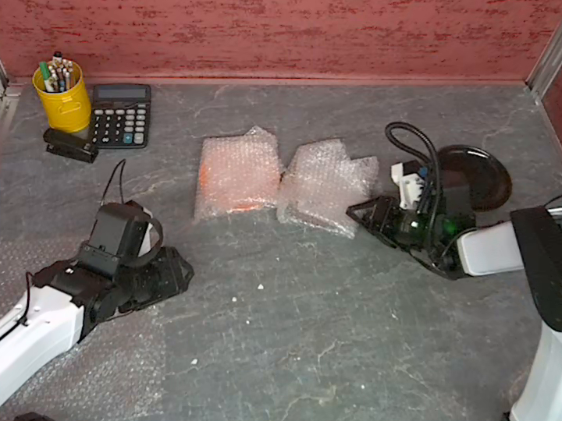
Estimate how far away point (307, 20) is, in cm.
113.1
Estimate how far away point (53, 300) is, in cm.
58.2
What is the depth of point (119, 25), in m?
1.15
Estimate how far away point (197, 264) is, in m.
0.96
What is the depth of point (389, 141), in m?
0.88
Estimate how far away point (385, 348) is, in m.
0.88
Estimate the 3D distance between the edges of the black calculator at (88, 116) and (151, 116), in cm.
12.6
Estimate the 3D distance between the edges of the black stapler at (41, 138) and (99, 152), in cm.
11.9
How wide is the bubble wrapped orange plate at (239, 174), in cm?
15.1
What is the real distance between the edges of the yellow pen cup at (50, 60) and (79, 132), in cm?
18.4
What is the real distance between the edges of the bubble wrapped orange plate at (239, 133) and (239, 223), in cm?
17.3
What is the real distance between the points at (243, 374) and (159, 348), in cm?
13.5
